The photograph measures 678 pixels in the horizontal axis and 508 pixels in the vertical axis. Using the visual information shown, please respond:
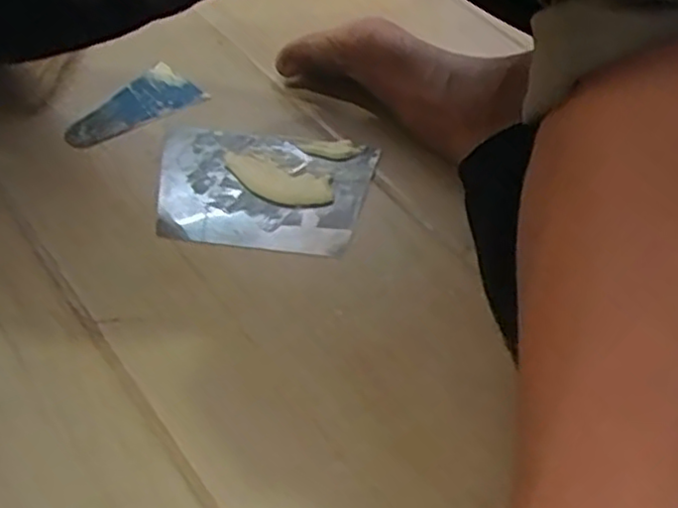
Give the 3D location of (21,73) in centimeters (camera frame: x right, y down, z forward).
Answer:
(-20.2, -11.4, 45.2)

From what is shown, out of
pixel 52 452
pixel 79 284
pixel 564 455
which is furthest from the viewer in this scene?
pixel 79 284

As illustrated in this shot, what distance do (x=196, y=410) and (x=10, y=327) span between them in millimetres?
111

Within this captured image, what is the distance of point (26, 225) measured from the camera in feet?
1.351

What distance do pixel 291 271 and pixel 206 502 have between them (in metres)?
0.140

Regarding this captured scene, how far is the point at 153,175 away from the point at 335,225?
121mm

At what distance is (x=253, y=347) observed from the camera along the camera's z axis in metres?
0.382

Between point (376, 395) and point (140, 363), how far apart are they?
0.124m

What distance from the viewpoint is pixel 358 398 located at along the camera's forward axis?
1.209ft

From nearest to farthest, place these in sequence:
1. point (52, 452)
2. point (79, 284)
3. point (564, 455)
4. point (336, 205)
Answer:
point (564, 455) → point (52, 452) → point (79, 284) → point (336, 205)

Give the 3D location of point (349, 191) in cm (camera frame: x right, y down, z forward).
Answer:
(0.7, -4.0, 45.6)

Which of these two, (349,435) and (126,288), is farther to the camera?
(126,288)

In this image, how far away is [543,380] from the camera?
223mm

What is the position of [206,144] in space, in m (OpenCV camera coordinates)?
(-0.087, -0.072, 0.470)

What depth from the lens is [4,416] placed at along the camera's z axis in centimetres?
34.4

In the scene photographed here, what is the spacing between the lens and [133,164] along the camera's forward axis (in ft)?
1.485

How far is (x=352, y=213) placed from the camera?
448 millimetres

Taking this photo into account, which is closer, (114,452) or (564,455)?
(564,455)

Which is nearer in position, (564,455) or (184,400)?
(564,455)

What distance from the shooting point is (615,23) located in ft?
0.743

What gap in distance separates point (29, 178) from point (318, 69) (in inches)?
8.15

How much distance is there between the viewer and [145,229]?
0.423 m

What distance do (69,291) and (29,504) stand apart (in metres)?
0.117
